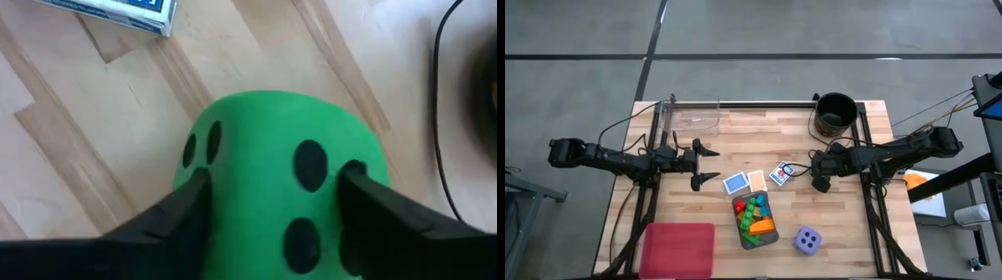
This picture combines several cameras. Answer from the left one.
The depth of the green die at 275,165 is 9 centimeters.
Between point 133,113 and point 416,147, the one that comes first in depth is point 133,113.
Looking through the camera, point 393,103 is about 20 centimeters away.
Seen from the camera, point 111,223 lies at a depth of 17 centimeters.
